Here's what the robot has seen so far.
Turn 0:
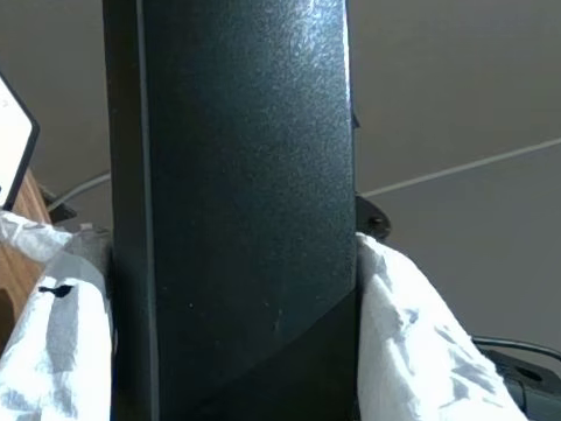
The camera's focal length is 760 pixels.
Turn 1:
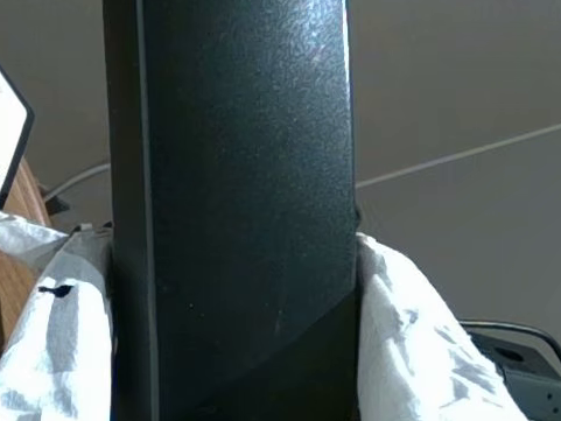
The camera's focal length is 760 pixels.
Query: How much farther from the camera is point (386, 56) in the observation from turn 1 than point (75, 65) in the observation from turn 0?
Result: 6.3 inches
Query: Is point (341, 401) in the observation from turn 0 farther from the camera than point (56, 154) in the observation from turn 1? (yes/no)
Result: No
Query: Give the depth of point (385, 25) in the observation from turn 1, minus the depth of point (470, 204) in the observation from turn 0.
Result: -11.4 inches
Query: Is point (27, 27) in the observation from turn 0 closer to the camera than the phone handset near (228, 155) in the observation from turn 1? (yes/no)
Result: No
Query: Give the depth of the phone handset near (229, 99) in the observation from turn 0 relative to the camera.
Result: 4.0 inches
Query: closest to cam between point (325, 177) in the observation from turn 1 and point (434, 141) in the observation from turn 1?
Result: Point (325, 177) in the observation from turn 1
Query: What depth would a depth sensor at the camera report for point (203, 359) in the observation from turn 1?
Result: 3.9 inches
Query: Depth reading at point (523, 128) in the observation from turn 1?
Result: 44.8 inches
